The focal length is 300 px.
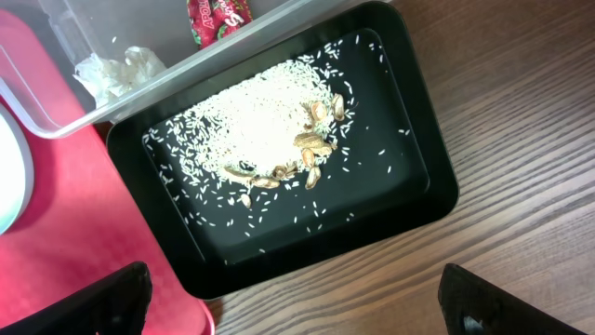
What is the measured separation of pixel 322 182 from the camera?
0.295 meters

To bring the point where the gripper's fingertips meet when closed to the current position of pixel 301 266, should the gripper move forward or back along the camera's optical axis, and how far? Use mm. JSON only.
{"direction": "forward", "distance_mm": 191}

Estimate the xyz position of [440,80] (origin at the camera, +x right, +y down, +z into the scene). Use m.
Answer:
(0.131, -0.078, 0.270)

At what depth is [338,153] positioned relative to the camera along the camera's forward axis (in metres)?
0.288

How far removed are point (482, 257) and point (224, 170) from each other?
0.275 metres

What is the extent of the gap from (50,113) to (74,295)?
0.645ft

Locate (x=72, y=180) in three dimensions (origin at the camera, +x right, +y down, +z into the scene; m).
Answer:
(-0.235, 0.014, 0.315)

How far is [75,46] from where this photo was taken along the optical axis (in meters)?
0.279

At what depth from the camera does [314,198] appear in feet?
0.984

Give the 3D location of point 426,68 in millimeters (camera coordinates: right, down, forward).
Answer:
(118, -88, 269)

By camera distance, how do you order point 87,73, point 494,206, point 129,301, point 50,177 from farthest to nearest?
point 50,177
point 494,206
point 87,73
point 129,301

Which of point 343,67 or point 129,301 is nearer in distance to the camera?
point 129,301

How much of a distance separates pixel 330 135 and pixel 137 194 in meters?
0.189

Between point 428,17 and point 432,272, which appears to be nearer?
point 428,17

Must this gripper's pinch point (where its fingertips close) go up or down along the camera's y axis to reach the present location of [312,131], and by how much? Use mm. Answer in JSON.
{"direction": "up", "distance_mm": 67}

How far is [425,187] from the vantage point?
29.1cm

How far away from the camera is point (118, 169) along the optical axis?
0.271m

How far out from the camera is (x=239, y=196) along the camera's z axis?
0.305m

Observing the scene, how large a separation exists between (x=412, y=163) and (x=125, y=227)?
305 mm

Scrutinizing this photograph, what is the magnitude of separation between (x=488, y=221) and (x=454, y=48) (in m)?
0.168

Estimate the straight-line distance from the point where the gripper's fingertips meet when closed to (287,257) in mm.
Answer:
219

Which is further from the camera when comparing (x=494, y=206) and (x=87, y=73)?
(x=494, y=206)

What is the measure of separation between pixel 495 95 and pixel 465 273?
0.248m

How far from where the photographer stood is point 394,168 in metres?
0.289

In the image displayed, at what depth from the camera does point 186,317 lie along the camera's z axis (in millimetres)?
343

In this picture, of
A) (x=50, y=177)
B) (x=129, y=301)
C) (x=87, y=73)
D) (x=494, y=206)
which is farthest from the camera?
(x=50, y=177)

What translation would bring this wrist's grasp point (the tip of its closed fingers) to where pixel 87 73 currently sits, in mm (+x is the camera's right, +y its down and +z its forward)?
(-141, -99, 109)
